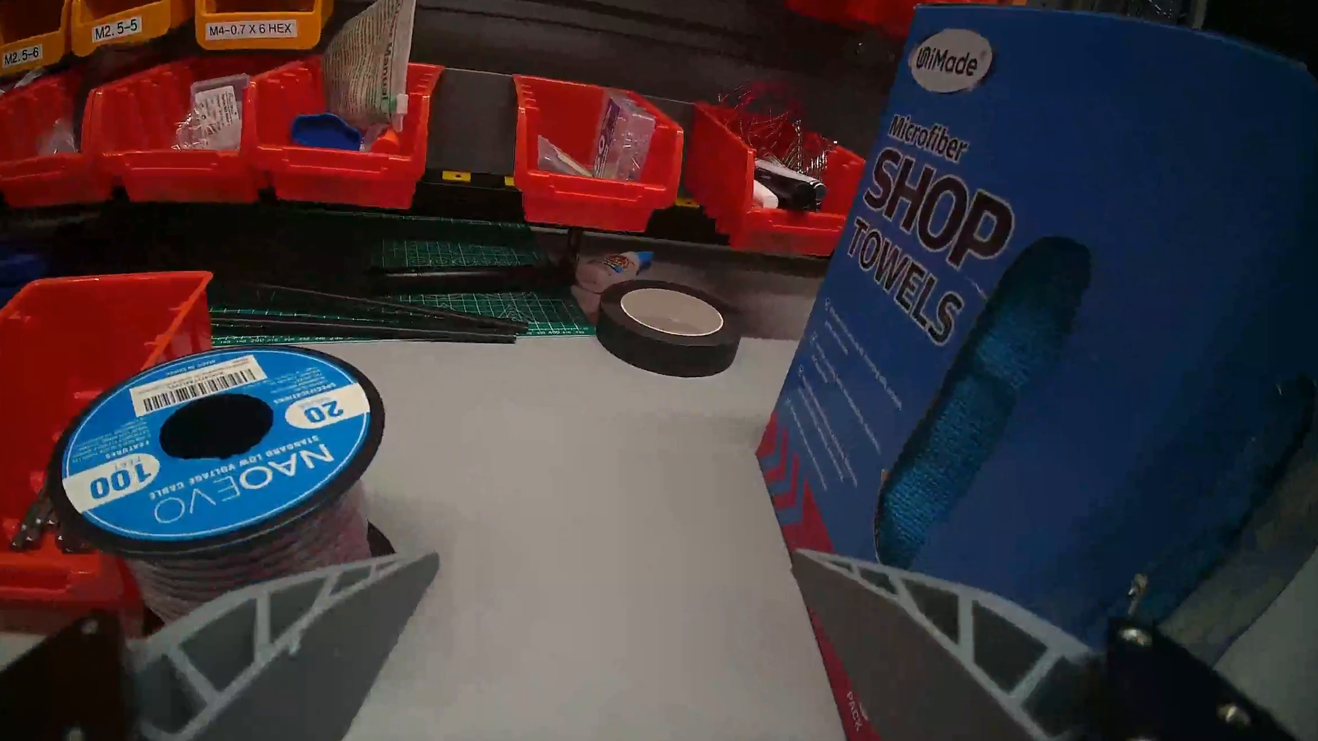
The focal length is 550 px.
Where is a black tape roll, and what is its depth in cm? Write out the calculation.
Pixel: (659, 326)
Edges: (598, 317), (739, 340)
Size in the image = √((739 − 598)² + (340 − 317)²) = 143 px
Physical size ≈ 10.2 cm
Distance from the camera = focal length × physical size / size in the image = 550 × 10.2 / 143 = 39.2 cm
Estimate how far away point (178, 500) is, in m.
0.13
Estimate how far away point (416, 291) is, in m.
0.42
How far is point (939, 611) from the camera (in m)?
0.08
